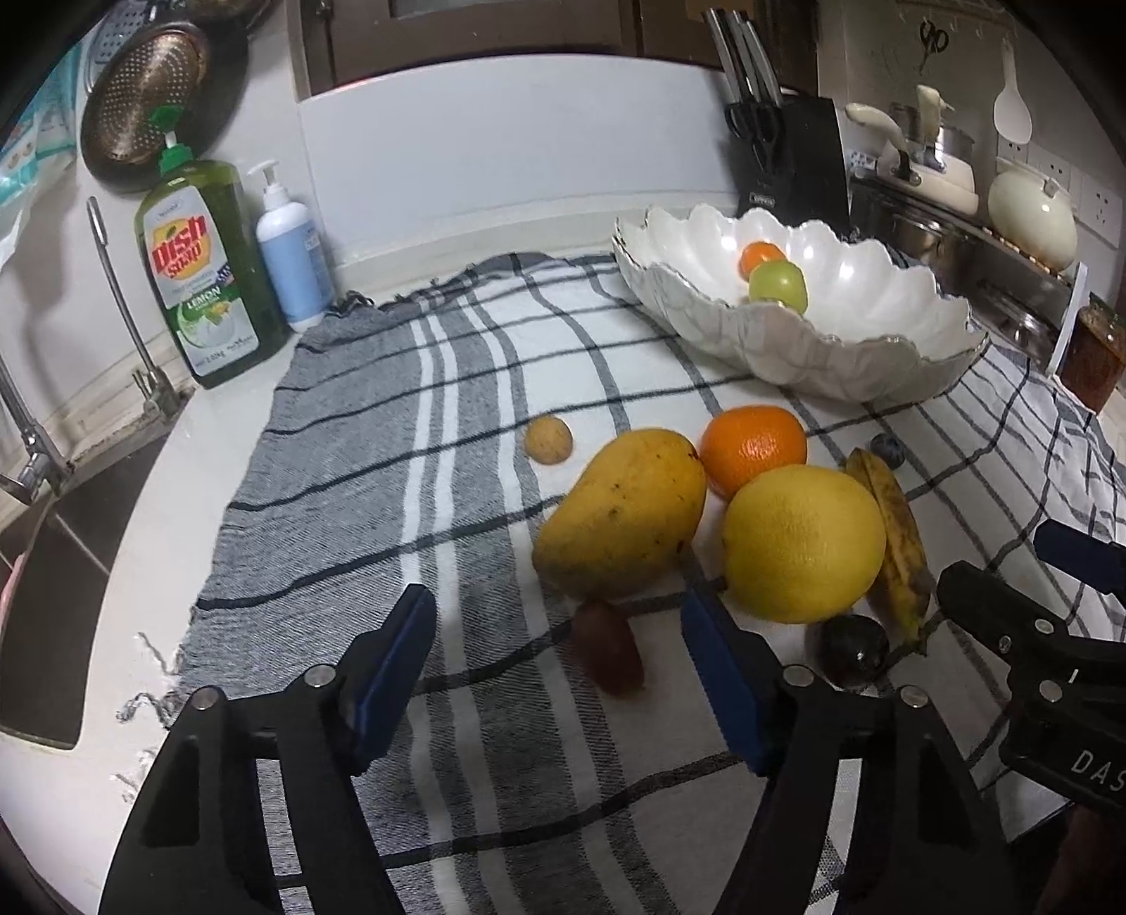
Question: If the photo is rotated 90 degrees clockwise, which ends up farther left: the mango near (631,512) or the orange near (752,249)?
Answer: The mango.

Question: For a loop over y counting down from height-1 in top-left-origin pixel coordinates, which is reached first, the mango or the orange near (752,249)?
Answer: The mango.

Question: Suppose both were swapped for identical balls at the same spots. Which ball would appear larger, the orange near (752,249) or the mango?
Answer: The mango.

Question: Were the white scalloped bowl near (870,297) exchanged with an item placed at the very middle of the picture, in which direction, left or right, would the item be carried?
Answer: Right.

Question: Hit the white scalloped bowl near (870,297) from its right side, as seen in the image: would it move toward the picture's middle?
Answer: Yes.

